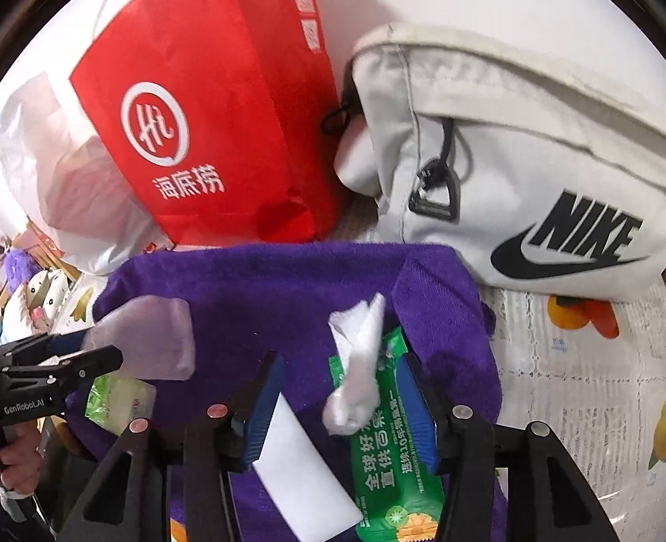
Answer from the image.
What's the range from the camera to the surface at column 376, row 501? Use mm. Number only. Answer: 102
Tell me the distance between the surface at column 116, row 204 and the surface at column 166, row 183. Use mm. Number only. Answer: 122
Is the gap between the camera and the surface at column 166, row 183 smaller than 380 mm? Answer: yes
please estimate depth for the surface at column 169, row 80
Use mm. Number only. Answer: 136
